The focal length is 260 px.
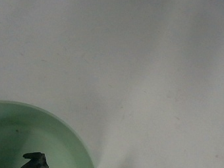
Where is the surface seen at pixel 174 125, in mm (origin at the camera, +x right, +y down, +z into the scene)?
(54, 35, 223)

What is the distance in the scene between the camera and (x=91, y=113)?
209 millimetres

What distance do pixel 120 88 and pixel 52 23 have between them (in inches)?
3.00

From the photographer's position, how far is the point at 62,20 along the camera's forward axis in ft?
0.746

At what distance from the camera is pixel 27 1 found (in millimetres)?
225

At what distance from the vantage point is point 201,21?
26.3 centimetres

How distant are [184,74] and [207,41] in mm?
46

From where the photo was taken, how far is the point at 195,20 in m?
0.262

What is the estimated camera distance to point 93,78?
0.719 feet

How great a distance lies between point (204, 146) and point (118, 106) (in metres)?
0.083

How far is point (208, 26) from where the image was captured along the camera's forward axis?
263 mm

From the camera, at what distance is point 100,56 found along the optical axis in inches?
8.95

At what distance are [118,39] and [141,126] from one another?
7.9cm

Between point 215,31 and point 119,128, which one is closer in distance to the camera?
point 119,128

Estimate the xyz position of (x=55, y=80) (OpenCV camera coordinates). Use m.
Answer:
(-0.043, -0.002, 0.212)

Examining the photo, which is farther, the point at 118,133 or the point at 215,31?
the point at 215,31

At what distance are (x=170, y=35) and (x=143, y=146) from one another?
0.361 feet

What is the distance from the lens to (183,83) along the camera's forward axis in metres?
0.240

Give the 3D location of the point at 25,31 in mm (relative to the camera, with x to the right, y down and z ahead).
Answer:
(-67, -41, 219)

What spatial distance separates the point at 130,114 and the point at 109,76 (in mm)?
36
